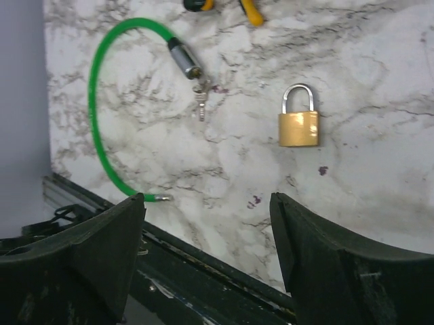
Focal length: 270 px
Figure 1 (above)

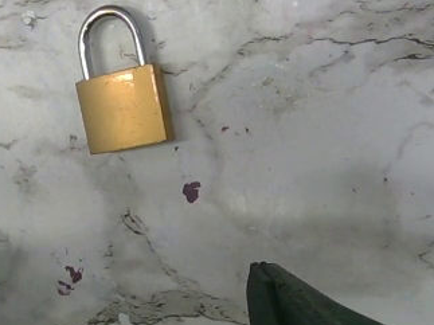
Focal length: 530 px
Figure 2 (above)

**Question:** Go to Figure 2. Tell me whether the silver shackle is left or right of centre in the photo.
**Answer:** left

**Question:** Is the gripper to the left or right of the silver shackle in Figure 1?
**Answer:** left

